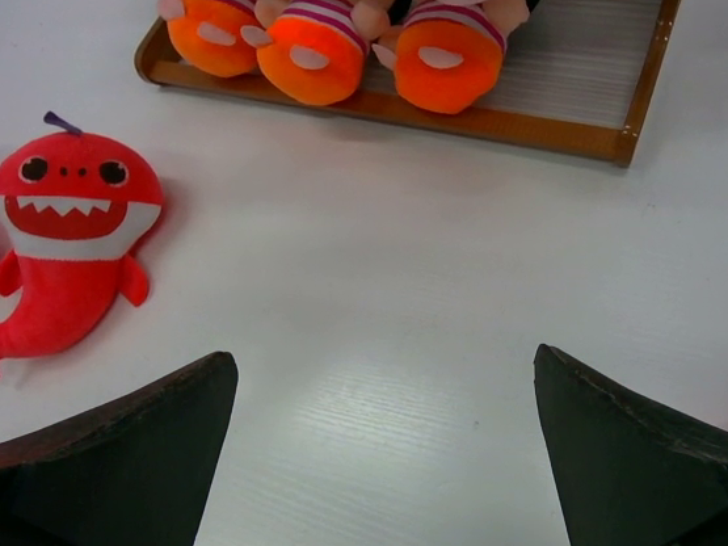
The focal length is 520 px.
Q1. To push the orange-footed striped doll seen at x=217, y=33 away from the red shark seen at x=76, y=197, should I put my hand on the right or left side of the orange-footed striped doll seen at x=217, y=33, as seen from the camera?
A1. left

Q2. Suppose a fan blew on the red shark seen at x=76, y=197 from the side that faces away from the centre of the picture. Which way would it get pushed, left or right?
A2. right

